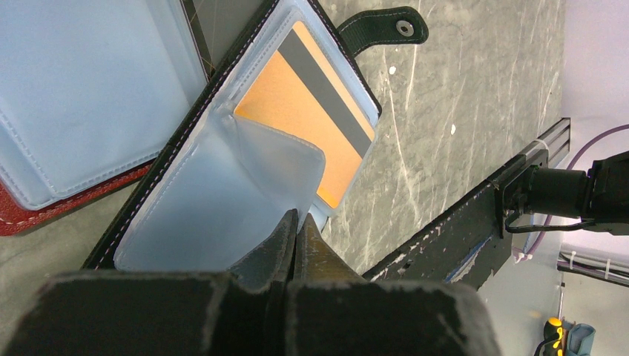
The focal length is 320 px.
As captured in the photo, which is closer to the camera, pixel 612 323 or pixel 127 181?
pixel 127 181

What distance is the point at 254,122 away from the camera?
135mm

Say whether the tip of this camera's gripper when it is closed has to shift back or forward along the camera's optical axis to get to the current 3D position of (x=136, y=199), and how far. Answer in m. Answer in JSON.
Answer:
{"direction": "back", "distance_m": 0.033}

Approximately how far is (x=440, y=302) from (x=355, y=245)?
190mm

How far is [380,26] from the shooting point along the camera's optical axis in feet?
0.560

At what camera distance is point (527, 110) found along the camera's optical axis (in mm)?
441

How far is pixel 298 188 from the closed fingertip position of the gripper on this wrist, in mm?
14

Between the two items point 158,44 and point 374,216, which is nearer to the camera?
point 158,44

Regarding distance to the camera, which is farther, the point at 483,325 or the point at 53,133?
the point at 53,133

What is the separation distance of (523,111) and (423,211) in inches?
10.78

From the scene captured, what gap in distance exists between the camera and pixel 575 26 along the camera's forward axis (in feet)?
1.852

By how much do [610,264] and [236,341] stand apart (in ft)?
2.758

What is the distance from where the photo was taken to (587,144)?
617 mm

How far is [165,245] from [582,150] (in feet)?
2.553

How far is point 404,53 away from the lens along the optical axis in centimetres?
23.5

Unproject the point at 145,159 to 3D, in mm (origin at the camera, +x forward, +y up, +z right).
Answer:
(118, 8, -62)

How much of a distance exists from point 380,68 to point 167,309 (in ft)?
0.703

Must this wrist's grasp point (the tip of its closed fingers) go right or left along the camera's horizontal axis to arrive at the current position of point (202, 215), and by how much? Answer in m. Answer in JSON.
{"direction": "left", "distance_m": 0.041}

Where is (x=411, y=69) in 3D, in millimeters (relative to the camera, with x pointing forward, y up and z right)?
(243, 84, 74)

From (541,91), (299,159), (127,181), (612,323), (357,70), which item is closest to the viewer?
(127,181)

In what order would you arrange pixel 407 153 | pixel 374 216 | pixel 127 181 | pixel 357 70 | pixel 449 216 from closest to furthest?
pixel 127 181
pixel 357 70
pixel 374 216
pixel 407 153
pixel 449 216

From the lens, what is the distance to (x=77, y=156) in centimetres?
10.3

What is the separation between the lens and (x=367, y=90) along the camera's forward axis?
187 millimetres

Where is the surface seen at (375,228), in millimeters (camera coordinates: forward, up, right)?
(232, -35, 45)

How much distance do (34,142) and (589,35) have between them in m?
0.772

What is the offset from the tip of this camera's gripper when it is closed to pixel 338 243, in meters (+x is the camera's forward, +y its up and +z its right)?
(0.057, -0.024, 0.022)

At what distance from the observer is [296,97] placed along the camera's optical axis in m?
0.149
